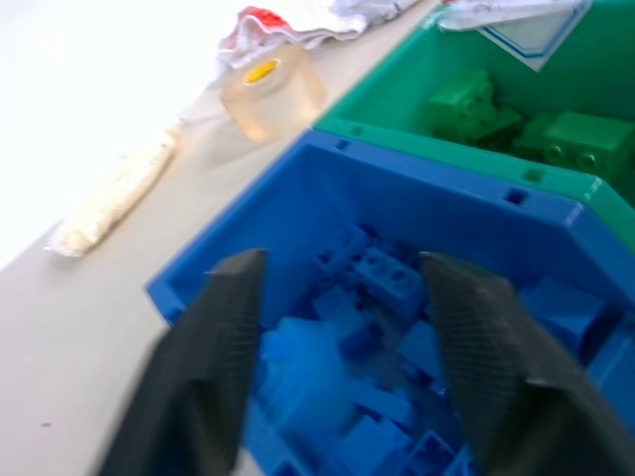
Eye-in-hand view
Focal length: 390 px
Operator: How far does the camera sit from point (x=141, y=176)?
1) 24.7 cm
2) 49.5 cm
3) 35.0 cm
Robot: 2
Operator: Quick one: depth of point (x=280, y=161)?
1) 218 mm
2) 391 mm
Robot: 1
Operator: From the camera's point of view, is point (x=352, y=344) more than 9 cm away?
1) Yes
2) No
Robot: 1
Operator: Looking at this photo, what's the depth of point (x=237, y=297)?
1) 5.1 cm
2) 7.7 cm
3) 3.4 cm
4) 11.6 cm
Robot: 2
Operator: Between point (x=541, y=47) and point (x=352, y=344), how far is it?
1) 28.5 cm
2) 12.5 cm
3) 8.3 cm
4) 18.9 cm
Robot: 4
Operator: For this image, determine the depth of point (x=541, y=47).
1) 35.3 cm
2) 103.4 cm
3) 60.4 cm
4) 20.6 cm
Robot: 4
